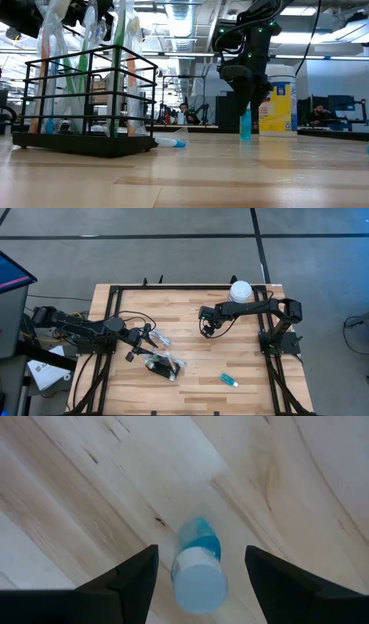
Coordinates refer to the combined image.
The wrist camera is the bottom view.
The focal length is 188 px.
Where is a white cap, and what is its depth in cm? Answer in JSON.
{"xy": [198, 565], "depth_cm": 7.3}
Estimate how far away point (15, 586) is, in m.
0.177
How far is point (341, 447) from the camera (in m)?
0.146
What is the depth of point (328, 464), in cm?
14.8
